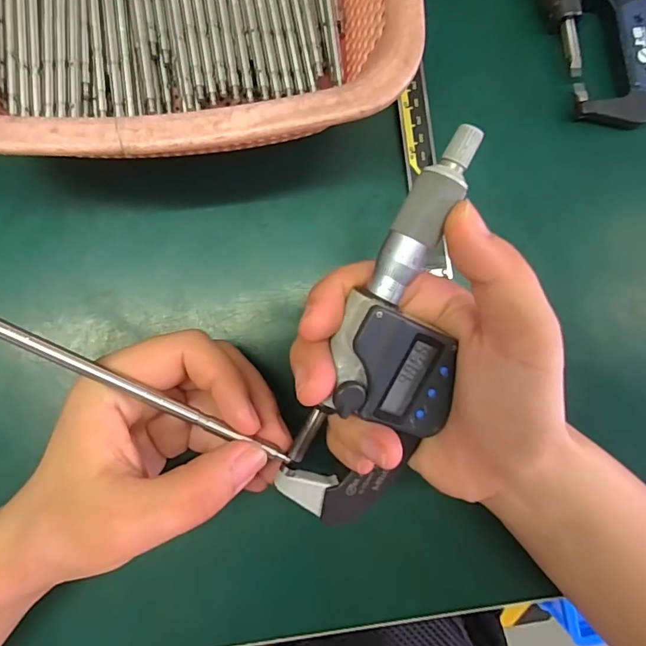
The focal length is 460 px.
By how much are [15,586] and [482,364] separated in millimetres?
183

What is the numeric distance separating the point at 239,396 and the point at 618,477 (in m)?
0.149

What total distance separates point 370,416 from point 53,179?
20.5 centimetres

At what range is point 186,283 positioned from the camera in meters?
0.241

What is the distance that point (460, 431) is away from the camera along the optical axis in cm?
18.4

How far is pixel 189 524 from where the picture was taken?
162 mm

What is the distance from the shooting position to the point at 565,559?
0.201m

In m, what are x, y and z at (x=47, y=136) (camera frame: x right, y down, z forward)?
(-0.102, -0.070, 0.162)

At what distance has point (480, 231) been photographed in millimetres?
156

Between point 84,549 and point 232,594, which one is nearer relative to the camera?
point 84,549

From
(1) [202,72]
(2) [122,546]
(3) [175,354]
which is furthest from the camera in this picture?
(1) [202,72]

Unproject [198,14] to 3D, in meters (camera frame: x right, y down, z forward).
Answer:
(-0.065, -0.160, 0.224)

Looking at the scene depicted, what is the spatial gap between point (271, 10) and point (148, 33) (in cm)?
6.5

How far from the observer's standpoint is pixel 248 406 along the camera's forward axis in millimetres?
177

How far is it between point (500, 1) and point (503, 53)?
32mm

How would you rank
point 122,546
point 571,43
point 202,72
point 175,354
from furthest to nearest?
point 571,43 > point 202,72 > point 175,354 > point 122,546

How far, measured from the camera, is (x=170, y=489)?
0.530 ft

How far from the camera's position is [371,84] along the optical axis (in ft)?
0.572

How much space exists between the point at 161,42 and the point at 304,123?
117 mm

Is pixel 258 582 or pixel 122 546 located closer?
pixel 122 546

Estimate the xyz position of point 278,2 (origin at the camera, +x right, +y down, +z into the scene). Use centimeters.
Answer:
(-2.4, -16.6, 22.5)

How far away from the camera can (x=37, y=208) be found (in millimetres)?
237
